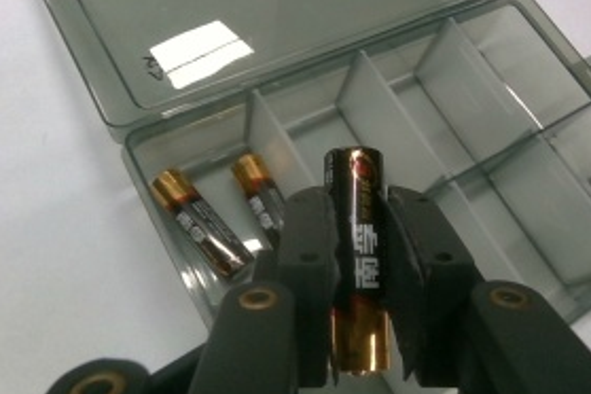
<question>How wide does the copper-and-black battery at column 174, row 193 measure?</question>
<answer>1.2 cm.</answer>
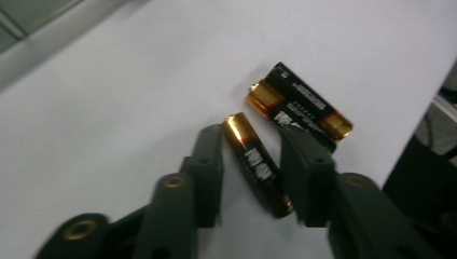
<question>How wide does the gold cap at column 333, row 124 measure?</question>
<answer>1.4 cm.</answer>
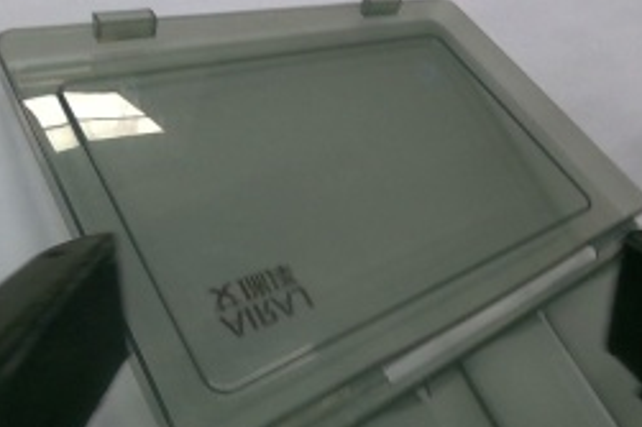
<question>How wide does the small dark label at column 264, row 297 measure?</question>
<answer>1.5 cm.</answer>
